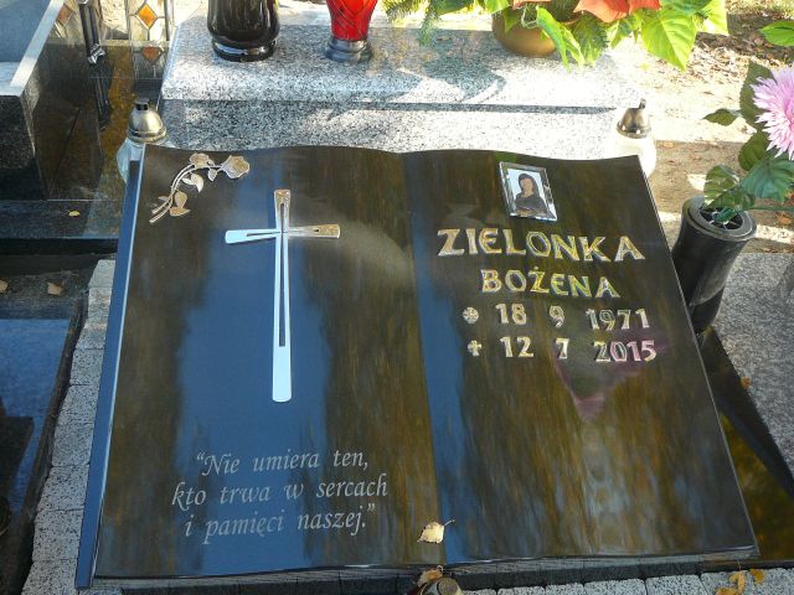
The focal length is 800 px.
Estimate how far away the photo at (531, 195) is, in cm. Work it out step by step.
Edge pixels: (527, 165), (527, 218)
Real size ≈ 9.9 cm
Apparent size = 218 − 165 = 53 px
Distance from the camera = focal length × real size ÷ apparent size = 800 × 9.9 ÷ 53 = 149.4 cm
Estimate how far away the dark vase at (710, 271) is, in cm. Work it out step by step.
Edge pixels: (749, 212), (694, 330)
Real size ≈ 26.2 cm
Apparent size = √((749 − 694)² + (330 − 212)²) = 130 px
Distance from the camera = focal length × real size ÷ apparent size = 800 × 26.2 ÷ 130 = 161.2 cm
